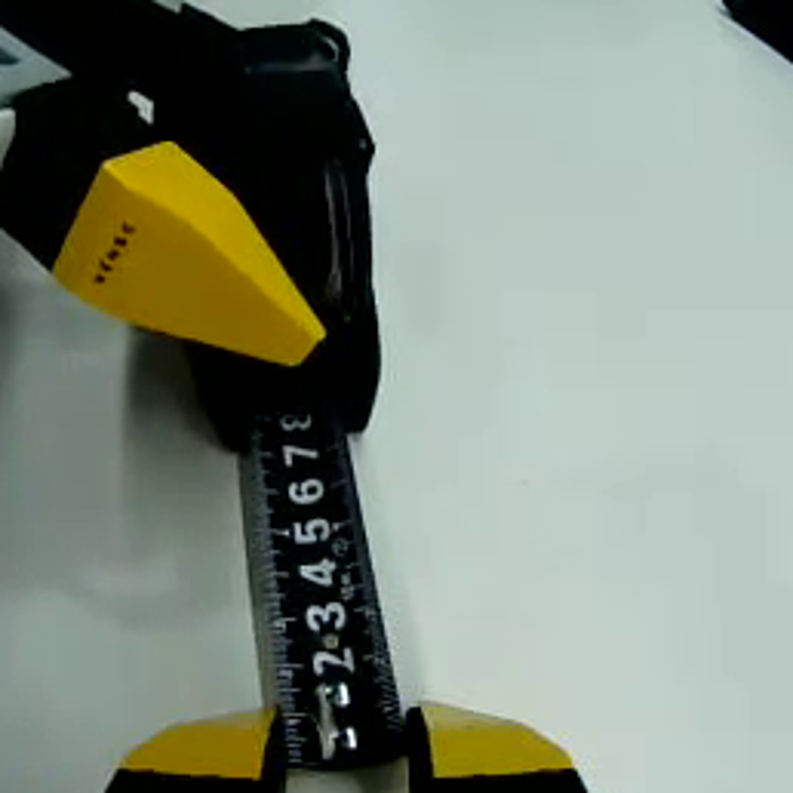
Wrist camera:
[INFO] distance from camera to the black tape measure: 0.12m
